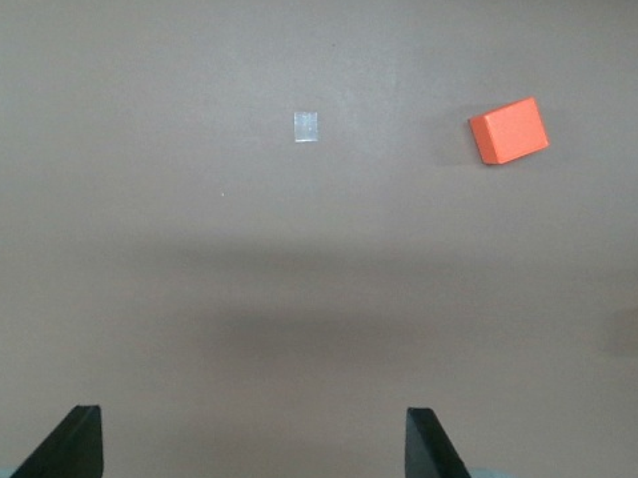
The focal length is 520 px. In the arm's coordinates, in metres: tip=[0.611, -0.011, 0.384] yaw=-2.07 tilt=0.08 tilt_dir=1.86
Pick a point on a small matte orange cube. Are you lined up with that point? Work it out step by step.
Small matte orange cube: pixel (510, 132)
Where the gripper would land: (299, 228)
Gap right in the picture ≈ 0.202 m
Gap up in the picture ≈ 0.096 m
Picture right, in the arm's axes = (cos(yaw), sin(yaw)) = (cos(-2.07), sin(-2.07)) = (-0.479, -0.878)
Picture up, in the arm's axes = (-sin(yaw), cos(yaw)) = (0.878, -0.479)
Move = gap right * picture right + gap up * picture up = 0.202 * (-0.479, -0.878) + 0.096 * (0.878, -0.479) = (-0.012, -0.223) m
New position = tip + move = (0.611, -0.011) + (-0.012, -0.223) = (0.599, -0.234) m
Length of the move = sqrt((-0.012)^2 + (-0.223)^2) = 0.223 m
Lined up (within 0.02 m)? 0.223 >= 0.02, so no
